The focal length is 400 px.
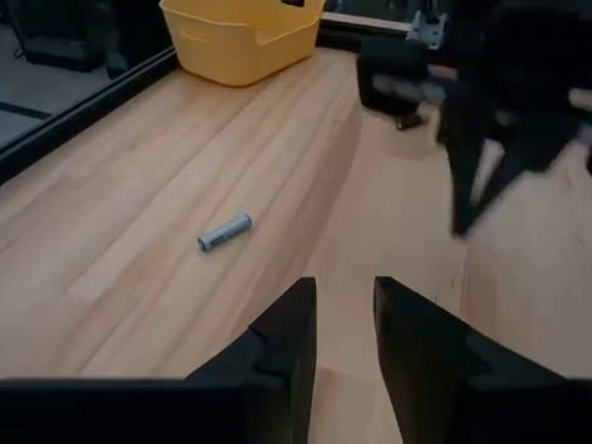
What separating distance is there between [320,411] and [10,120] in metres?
2.417

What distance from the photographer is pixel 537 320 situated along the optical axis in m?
0.255

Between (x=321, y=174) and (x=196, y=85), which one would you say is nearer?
(x=321, y=174)

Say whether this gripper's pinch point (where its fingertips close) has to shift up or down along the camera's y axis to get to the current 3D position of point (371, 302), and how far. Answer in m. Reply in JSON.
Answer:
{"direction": "down", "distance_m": 0.033}

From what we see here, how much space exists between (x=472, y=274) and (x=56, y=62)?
9.839ft

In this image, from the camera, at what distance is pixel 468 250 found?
0.989ft

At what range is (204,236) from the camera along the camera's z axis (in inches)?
11.59

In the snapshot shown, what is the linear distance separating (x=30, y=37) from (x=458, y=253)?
3072 millimetres

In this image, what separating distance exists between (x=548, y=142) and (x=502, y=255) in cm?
11.5

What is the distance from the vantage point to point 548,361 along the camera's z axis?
23.4 cm

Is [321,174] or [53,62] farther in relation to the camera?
[53,62]

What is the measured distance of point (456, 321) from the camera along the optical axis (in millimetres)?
77

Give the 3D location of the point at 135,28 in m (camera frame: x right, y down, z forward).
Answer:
(-0.891, -1.071, 2.229)

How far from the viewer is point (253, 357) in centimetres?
6.3

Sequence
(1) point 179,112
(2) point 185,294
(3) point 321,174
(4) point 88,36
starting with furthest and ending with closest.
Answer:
(4) point 88,36, (1) point 179,112, (3) point 321,174, (2) point 185,294

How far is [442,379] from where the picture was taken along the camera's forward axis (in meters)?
0.063

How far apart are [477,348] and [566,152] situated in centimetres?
44.2

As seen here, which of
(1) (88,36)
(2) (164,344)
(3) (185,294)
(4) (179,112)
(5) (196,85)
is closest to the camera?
(2) (164,344)

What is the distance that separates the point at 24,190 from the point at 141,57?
7.537ft

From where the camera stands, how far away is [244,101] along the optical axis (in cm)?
47.3

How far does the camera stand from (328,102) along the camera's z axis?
477 mm

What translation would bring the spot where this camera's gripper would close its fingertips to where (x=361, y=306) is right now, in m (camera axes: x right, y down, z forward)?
(0.031, 0.035, 0.151)

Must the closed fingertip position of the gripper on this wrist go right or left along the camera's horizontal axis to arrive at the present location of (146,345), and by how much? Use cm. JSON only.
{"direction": "left", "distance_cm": 10.1}

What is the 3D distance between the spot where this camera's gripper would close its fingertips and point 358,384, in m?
0.135

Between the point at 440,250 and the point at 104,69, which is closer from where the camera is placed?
the point at 440,250

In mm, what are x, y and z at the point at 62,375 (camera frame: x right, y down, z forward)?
(-129, 85, 221)

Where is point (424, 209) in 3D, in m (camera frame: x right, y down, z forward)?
(0.110, -0.011, 0.337)
